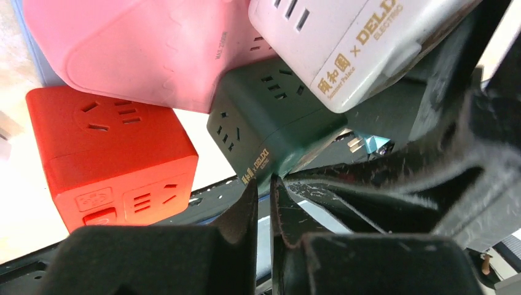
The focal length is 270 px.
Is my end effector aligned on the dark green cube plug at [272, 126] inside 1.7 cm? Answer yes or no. no
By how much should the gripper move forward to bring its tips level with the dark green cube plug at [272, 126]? 0.4 in
